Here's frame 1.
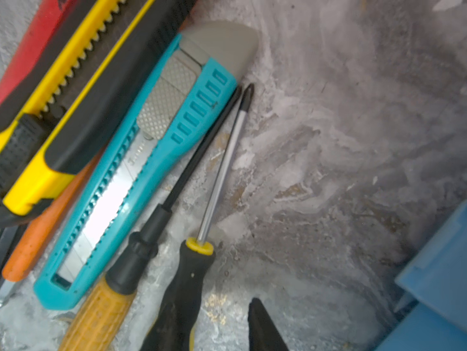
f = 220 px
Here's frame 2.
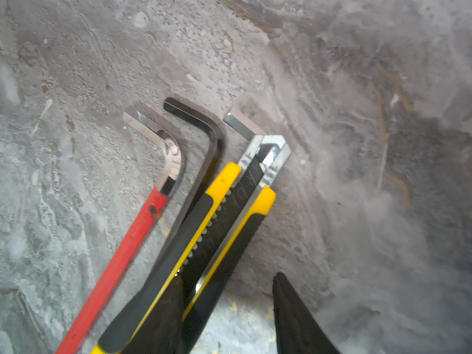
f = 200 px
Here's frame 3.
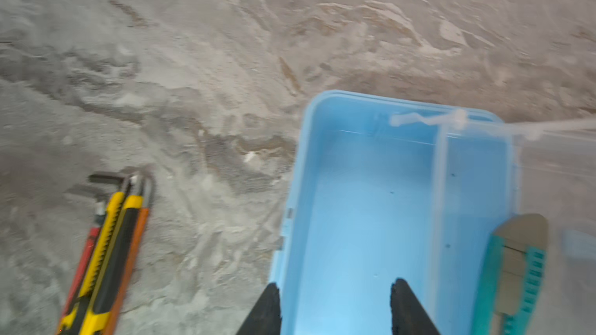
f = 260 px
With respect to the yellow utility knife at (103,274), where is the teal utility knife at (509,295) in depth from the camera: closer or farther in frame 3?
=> closer
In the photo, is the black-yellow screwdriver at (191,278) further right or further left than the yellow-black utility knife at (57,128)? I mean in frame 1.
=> right
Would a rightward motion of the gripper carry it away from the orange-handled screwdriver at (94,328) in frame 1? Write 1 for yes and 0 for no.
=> 1
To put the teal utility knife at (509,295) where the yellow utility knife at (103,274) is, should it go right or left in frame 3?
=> left
